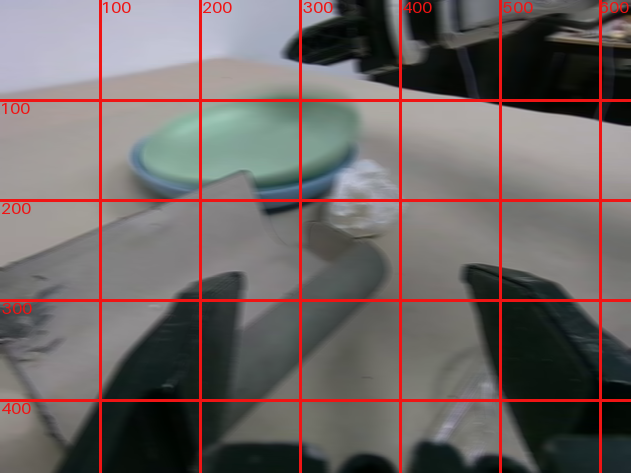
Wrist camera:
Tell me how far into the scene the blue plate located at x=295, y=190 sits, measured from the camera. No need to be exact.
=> about 28 cm
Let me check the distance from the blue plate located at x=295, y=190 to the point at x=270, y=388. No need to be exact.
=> about 15 cm
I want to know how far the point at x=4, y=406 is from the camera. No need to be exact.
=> about 15 cm
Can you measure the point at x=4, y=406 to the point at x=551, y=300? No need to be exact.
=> about 19 cm
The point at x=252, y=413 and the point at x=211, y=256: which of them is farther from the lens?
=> the point at x=211, y=256
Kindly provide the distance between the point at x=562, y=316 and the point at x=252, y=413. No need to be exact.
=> about 12 cm
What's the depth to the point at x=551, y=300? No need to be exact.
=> about 7 cm
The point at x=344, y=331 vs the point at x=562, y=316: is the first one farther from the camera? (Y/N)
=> Y
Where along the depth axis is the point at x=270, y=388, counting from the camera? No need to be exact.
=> about 16 cm
